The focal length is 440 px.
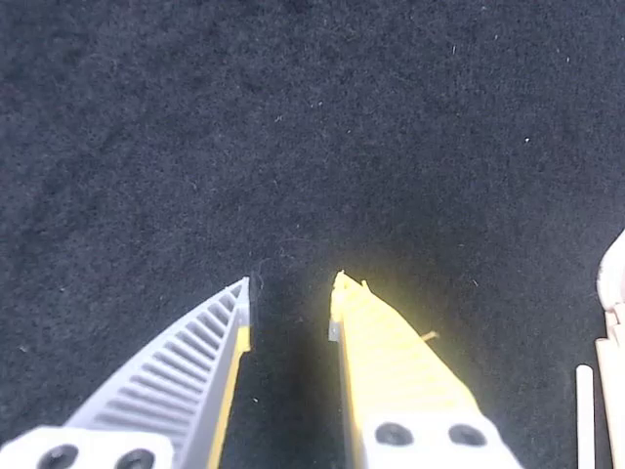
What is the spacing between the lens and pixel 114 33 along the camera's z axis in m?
0.131

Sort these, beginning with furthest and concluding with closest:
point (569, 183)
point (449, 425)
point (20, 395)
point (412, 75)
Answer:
point (569, 183) > point (412, 75) > point (20, 395) > point (449, 425)

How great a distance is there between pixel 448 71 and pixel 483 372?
11.3 cm

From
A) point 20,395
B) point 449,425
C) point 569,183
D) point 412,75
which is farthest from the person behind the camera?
point 569,183

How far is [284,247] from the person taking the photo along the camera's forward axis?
14.5 centimetres

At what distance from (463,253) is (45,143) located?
0.142 m

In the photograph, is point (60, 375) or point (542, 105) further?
point (542, 105)

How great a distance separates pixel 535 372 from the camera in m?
0.174

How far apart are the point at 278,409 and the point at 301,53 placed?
11.7 cm

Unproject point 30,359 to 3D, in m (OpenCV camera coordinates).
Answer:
(-0.075, 0.036, 0.124)

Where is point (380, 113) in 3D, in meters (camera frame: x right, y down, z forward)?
(0.028, -0.040, 0.156)

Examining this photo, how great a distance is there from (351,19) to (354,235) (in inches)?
2.92

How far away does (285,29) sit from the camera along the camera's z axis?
146 mm

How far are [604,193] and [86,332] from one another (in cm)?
20.1

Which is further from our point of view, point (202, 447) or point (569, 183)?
point (569, 183)

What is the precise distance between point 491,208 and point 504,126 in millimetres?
32

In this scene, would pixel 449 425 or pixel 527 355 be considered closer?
pixel 449 425

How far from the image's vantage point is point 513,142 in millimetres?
172

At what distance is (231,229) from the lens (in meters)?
0.140

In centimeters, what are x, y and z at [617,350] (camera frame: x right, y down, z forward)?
(13.1, 5.0, 18.4)

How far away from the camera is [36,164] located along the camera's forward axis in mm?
125

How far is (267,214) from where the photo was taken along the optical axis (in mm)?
144

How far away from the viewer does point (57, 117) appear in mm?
127
